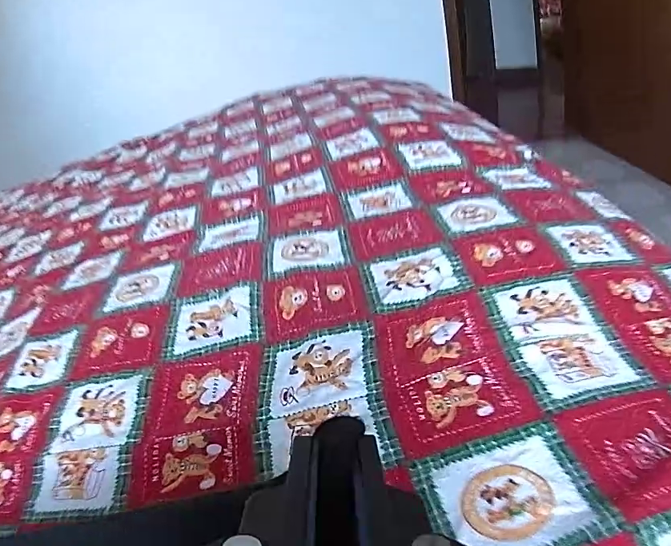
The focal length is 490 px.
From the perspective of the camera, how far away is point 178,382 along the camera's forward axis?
383mm

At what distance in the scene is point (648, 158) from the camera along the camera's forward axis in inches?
76.67

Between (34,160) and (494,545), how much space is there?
2.391m

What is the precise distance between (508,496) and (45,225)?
86.6 cm

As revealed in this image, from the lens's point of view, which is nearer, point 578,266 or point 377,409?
point 377,409

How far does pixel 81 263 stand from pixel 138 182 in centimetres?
29.8

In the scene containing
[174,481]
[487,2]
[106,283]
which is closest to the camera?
[174,481]

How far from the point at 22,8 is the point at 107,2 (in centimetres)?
40.4

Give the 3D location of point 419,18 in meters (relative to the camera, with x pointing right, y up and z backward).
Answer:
(0.381, 1.159, -1.994)

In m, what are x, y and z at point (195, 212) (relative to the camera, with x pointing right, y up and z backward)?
(-0.199, 0.088, -0.684)

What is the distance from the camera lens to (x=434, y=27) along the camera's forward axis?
6.643ft

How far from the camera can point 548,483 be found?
0.239 metres

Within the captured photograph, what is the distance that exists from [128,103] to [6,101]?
60.7 centimetres

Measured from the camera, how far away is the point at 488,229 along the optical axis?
49.7 centimetres

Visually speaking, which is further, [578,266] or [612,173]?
[612,173]

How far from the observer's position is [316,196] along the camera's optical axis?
639 millimetres

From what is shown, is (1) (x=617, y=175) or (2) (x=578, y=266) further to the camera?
(1) (x=617, y=175)

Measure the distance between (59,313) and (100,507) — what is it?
0.982ft

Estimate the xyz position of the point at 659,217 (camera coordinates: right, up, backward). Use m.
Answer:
(1.251, 0.244, -1.603)

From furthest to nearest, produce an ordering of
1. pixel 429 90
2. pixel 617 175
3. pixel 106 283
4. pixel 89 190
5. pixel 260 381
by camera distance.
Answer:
1. pixel 617 175
2. pixel 429 90
3. pixel 89 190
4. pixel 106 283
5. pixel 260 381

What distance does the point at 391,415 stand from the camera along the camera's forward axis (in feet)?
1.043

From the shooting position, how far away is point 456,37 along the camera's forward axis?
6.833 ft

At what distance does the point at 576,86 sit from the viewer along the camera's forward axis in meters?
2.337
